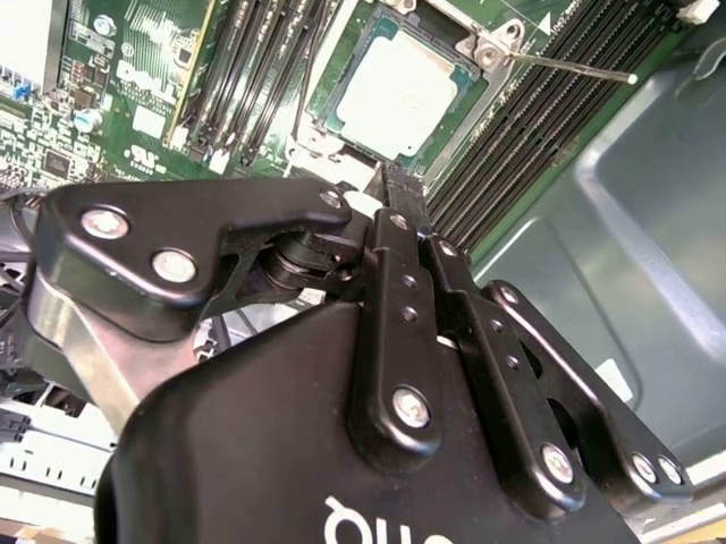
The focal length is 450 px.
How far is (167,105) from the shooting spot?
20.9 centimetres

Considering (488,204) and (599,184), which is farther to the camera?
(488,204)

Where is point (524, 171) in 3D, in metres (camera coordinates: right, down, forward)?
(0.082, -0.049, 0.225)

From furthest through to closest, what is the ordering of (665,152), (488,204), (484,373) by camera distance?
(488,204) > (665,152) > (484,373)

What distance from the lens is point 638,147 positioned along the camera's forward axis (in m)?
0.195

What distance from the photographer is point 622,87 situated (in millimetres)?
198

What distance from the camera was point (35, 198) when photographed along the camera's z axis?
241 millimetres

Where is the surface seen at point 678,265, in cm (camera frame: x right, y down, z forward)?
(11.0, -0.2, 15.4)

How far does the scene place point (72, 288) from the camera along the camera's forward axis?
0.070m

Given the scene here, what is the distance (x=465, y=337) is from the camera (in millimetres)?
99

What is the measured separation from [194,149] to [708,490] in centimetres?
21.8

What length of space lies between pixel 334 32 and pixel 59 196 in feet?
0.496

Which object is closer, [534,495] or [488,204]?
[534,495]

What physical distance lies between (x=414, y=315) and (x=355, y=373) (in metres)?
0.020

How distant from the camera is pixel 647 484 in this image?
0.085m

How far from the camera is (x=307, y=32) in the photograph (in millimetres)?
188

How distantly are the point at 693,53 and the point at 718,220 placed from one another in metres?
0.083
